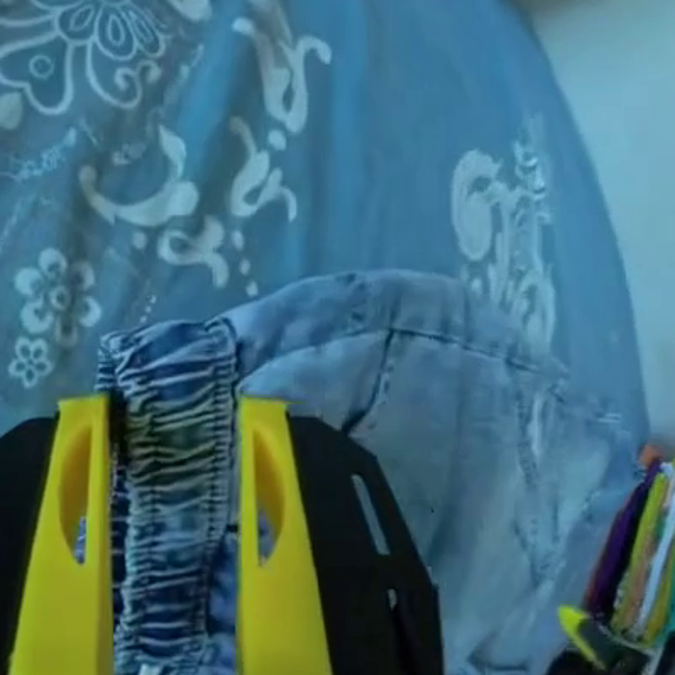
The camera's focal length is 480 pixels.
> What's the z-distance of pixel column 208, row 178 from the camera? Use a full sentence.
Relative to the camera, pixel column 208, row 178 sits at a depth of 28.8 centimetres.
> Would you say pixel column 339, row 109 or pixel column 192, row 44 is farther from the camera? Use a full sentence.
Out of pixel column 339, row 109 and pixel column 192, row 44, the one further from the camera is pixel column 339, row 109.
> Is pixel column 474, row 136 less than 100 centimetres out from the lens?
yes
